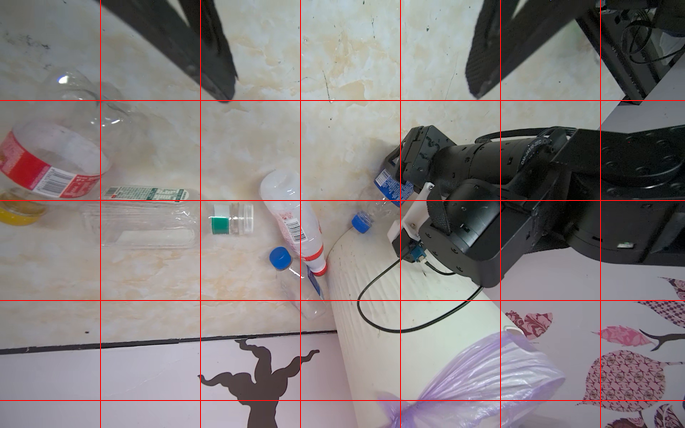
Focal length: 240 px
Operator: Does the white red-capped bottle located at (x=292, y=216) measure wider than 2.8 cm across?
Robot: Yes
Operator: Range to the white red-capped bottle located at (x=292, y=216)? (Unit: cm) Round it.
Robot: 31
